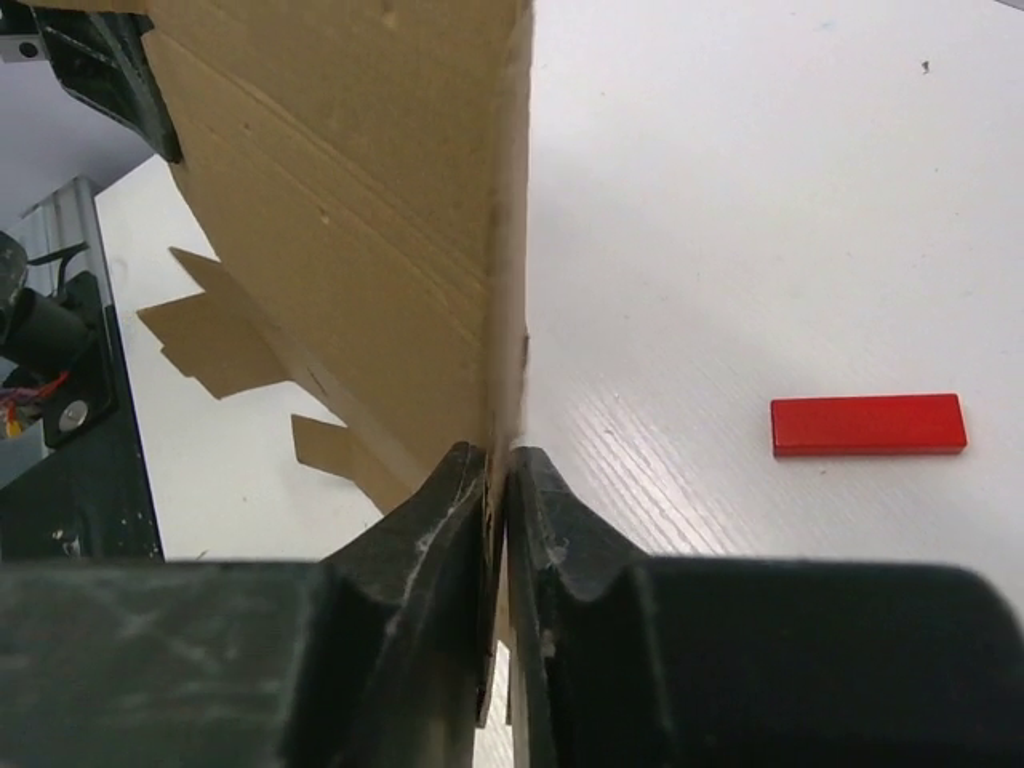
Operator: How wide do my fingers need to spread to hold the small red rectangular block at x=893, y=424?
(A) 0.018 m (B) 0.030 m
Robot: B
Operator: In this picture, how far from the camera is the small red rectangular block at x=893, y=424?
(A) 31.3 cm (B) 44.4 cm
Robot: A
